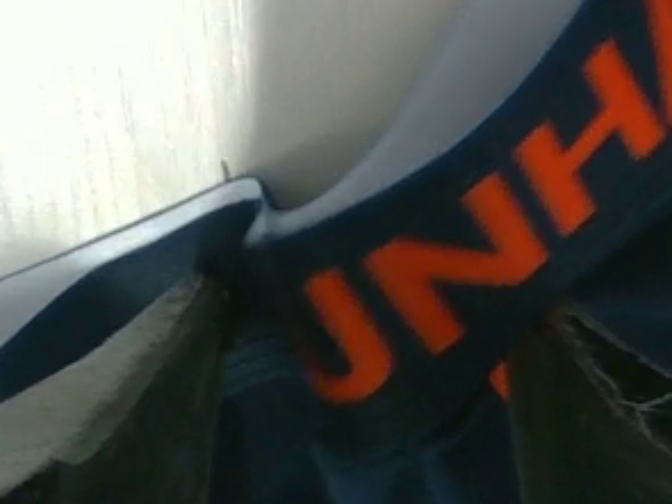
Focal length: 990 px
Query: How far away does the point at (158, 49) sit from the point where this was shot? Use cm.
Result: 13.0 centimetres.
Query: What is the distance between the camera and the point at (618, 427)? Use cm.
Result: 8.6 centimetres.
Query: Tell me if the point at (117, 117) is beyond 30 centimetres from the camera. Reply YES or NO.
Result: NO.
